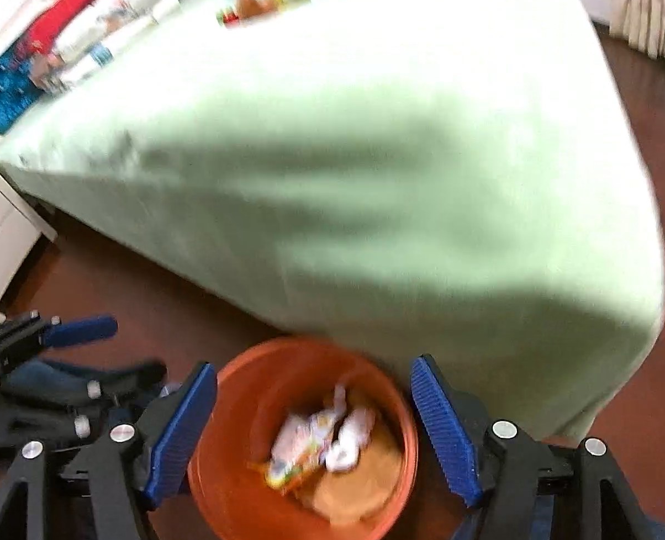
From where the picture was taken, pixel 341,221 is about 0.18 m away.
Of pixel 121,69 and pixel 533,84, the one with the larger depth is pixel 121,69.
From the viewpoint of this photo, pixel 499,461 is 0.06 m away.
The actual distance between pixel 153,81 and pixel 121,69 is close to 0.32 m.
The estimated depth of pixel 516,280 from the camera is 0.12 m.
